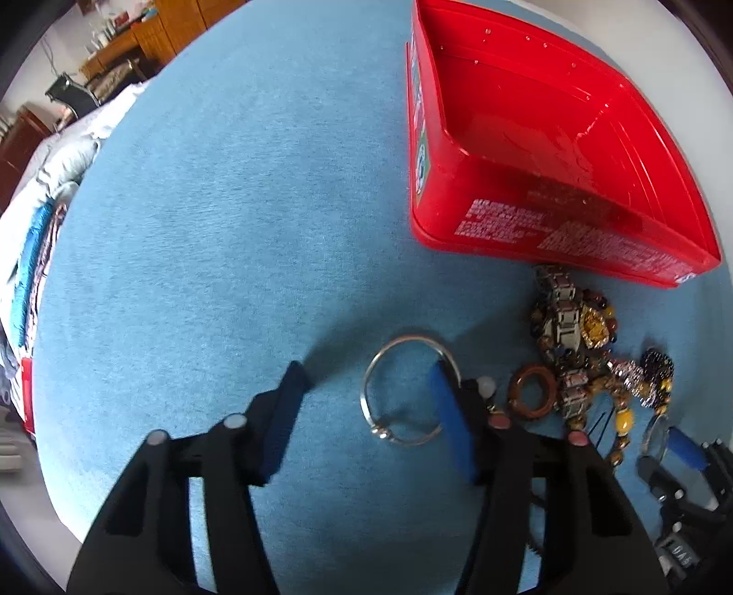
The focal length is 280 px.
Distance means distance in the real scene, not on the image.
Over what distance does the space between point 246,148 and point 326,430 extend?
207 mm

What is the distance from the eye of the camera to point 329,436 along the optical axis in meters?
0.14

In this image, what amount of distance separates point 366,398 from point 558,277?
0.464ft

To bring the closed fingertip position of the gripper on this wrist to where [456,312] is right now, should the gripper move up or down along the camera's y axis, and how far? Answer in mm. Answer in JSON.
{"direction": "up", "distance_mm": 27}

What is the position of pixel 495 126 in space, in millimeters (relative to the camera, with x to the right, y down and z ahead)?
(114, -155, 200)

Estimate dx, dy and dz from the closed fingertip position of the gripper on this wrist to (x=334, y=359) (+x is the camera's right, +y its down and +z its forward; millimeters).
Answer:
(-18, -3, 17)

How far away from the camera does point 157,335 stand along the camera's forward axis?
0.15m

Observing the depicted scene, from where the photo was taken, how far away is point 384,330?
0.499ft

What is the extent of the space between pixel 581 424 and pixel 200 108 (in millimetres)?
426

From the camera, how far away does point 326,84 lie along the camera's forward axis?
0.683 feet

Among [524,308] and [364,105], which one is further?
[364,105]

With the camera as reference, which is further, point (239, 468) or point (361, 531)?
point (361, 531)

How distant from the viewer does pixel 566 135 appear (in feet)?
0.68

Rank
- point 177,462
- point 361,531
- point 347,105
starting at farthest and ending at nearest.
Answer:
point 347,105 → point 361,531 → point 177,462

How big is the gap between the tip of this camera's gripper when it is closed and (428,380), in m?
0.04

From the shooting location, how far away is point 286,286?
15.7cm

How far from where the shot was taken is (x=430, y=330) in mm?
153

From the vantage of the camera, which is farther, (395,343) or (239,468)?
(395,343)

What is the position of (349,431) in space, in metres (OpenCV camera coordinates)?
(-0.010, 0.070, 0.137)

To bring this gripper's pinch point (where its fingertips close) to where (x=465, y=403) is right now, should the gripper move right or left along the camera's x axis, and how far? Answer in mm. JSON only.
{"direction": "right", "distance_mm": 34}

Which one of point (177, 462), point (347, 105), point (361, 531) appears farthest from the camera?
point (347, 105)

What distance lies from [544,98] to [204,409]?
0.44 m

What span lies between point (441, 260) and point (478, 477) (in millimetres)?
125

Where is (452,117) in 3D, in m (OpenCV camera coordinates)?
(0.073, -0.156, 0.199)

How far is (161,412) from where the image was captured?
0.13m

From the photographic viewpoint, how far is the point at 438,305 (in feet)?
0.51

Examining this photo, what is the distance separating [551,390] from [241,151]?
27.6cm
